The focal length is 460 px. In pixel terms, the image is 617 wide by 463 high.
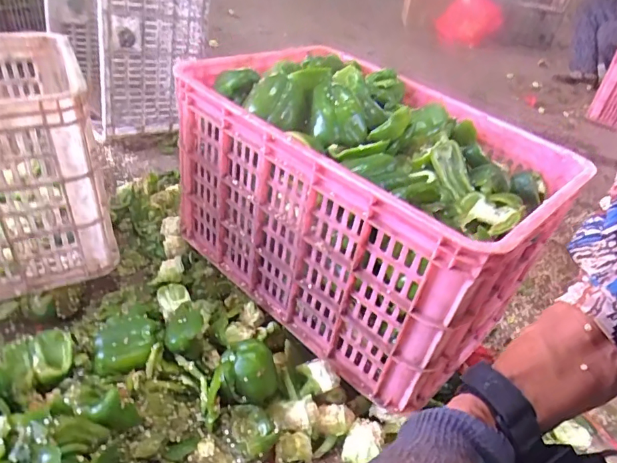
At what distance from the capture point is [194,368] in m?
0.569

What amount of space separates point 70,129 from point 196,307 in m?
0.287

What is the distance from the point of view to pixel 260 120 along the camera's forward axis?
559 millimetres

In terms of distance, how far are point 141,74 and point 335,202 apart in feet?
2.577

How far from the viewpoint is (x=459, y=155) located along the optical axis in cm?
58.0

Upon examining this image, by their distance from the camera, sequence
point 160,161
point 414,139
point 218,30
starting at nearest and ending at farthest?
point 414,139 → point 160,161 → point 218,30

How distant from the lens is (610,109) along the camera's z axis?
1915mm

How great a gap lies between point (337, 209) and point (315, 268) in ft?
0.336

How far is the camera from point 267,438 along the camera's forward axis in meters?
0.535

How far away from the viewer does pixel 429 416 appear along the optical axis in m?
0.277

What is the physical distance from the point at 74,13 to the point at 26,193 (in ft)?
2.855

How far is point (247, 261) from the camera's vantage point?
71.1cm

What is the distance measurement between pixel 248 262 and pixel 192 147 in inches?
7.67

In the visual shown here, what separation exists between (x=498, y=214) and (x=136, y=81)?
900 mm

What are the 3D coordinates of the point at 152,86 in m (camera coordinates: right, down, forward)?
(-0.378, -0.352, 1.121)

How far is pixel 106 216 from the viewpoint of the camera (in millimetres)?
699

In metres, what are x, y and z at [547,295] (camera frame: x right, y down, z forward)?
(0.482, 0.129, 0.930)

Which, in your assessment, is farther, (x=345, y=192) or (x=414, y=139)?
(x=414, y=139)

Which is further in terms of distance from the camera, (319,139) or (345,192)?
(319,139)

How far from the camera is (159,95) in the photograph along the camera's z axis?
1149mm

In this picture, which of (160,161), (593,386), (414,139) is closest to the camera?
(593,386)

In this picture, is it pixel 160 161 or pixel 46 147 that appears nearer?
pixel 46 147

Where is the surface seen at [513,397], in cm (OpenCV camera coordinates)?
(12.8, 10.3, 28.5)
